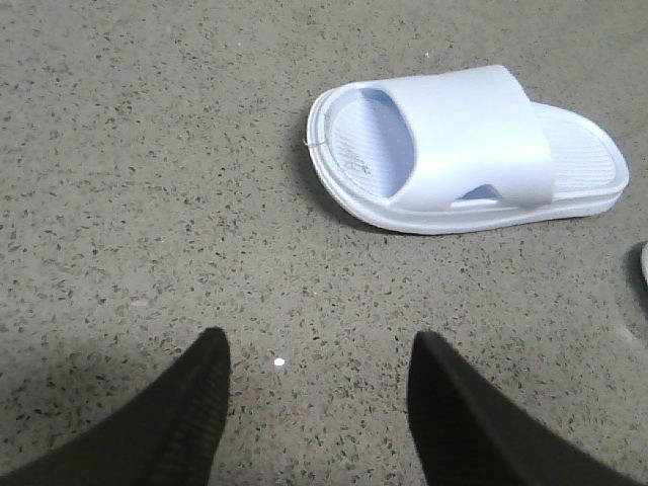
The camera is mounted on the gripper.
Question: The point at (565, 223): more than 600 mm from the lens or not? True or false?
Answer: false

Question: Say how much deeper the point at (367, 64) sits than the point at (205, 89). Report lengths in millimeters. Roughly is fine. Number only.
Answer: 66

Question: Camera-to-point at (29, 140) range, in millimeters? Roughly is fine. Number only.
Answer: 222

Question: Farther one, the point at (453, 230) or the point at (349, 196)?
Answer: point at (453, 230)

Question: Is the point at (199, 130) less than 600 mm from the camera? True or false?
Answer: true

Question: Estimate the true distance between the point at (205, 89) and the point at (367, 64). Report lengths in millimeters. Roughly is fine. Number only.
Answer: 120

